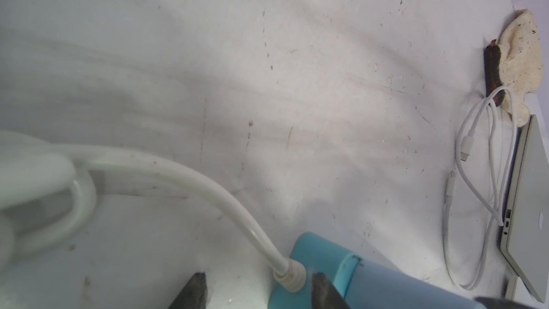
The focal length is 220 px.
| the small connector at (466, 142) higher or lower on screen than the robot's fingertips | higher |
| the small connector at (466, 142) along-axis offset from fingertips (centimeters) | 15.4 |
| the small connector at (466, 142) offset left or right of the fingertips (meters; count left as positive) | -0.218 |
